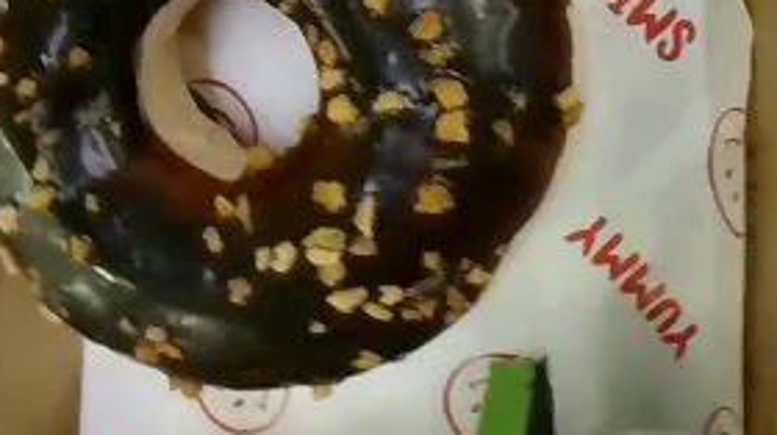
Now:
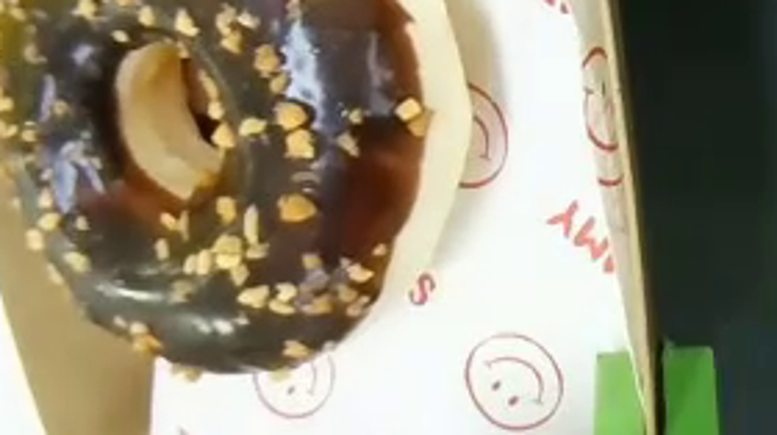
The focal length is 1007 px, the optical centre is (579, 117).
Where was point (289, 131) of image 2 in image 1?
moved
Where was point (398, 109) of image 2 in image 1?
moved
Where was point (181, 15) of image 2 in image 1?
moved
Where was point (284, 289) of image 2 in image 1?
moved
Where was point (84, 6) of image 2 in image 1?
moved
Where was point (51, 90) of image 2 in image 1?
moved
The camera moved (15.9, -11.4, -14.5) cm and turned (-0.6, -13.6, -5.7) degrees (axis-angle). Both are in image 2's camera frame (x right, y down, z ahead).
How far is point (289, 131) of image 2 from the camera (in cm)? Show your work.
Same point in image 1: it moved, so can't triangulate
Estimated depth: about 12.4 cm
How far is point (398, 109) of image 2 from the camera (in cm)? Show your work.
Same point in image 1: it moved, so can't triangulate
Estimated depth: about 12.7 cm
